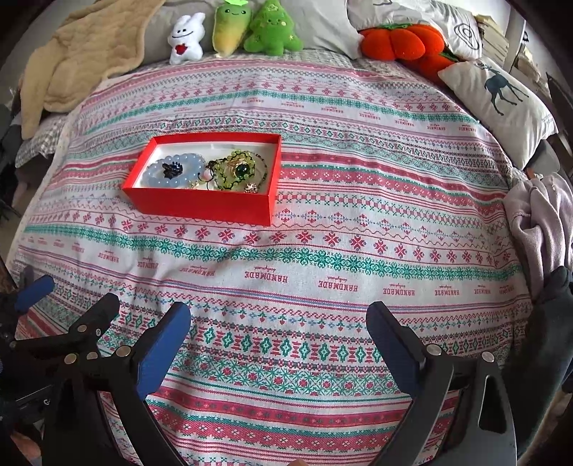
(1) does point column 328, row 294 sit closer to the lens than point column 206, row 220 does
1. No
2. Yes
Solution: 2
(2) does point column 106, row 143 sit closer to the lens than point column 216, row 159 does
1. Yes
2. No
Solution: 2
(3) does point column 355, row 387 sit closer to the lens than point column 372, row 174 does
1. No
2. Yes
Solution: 2
(4) Point column 301, row 325 is how far from the camera?
1. 282 mm
2. 399 mm
3. 199 mm
4. 140 mm
Solution: 3
(5) What's the spatial distance between point column 301, row 325 and point column 355, row 387?
1. 82 mm
2. 41 mm
3. 10 mm
4. 20 mm
Solution: 1
